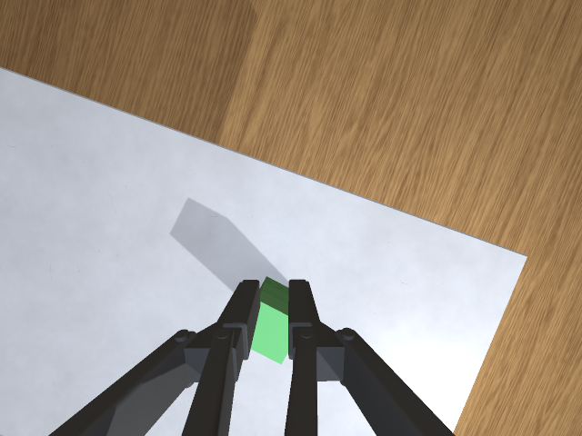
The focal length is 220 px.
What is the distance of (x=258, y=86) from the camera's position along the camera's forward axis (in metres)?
0.957

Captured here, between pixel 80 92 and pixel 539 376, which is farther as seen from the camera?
pixel 539 376

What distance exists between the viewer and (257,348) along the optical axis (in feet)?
0.649

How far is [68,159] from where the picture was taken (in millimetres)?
252

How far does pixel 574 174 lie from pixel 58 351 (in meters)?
1.770

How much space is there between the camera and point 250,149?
0.973 m

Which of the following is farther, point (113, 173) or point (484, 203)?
point (484, 203)

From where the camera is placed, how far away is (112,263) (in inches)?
10.22

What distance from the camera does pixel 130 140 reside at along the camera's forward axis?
0.251 meters

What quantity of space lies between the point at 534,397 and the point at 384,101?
1590mm

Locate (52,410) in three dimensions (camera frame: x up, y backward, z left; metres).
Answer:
(-0.240, -0.270, 0.297)

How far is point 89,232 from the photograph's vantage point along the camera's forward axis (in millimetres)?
257

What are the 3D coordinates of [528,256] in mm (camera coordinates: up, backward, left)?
(-180, -1011, -1107)

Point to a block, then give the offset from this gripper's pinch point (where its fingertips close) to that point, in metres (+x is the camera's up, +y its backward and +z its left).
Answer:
[272,322], offset (-0.051, -0.073, 0.007)

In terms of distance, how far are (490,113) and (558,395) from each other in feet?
4.567

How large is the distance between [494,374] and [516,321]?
11.11 inches

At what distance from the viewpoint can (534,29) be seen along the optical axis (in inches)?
37.38

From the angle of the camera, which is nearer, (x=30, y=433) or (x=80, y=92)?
(x=30, y=433)
